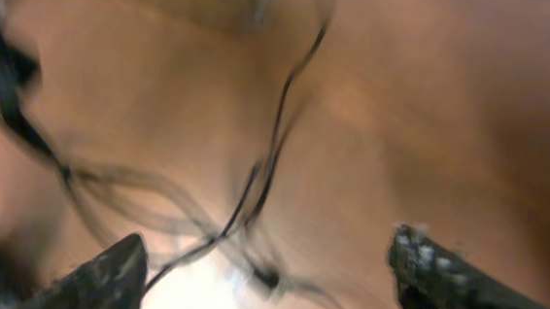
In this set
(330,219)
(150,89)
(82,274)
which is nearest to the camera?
(82,274)

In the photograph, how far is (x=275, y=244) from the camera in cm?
35.1

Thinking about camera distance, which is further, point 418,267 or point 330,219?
point 330,219

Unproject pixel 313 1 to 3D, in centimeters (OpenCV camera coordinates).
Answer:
(5.1, -20.2, 41.2)

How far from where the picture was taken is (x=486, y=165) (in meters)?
0.342

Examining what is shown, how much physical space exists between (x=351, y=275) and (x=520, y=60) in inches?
12.01

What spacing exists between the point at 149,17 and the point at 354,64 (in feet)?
0.977

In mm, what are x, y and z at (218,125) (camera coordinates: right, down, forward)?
(-71, -36, 391)

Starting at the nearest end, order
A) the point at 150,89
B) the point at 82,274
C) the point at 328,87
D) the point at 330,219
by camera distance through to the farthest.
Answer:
1. the point at 82,274
2. the point at 330,219
3. the point at 328,87
4. the point at 150,89

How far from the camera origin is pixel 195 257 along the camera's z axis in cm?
35.8

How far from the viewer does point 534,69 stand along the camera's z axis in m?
0.358

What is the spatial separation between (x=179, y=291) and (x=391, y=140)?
0.292 meters

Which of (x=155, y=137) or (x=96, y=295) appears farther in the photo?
(x=155, y=137)

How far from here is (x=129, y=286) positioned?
82 mm

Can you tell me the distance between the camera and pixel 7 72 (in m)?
0.124

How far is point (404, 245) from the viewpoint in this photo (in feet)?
0.294

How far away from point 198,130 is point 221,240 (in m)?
0.136

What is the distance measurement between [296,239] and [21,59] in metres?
0.290

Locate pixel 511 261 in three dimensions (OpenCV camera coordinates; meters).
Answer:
(0.231, 0.105, 0.319)

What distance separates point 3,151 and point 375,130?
0.502 m

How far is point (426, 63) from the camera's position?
375mm

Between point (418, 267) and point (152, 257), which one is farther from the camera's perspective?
point (152, 257)

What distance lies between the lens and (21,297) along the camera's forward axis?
37.1 cm
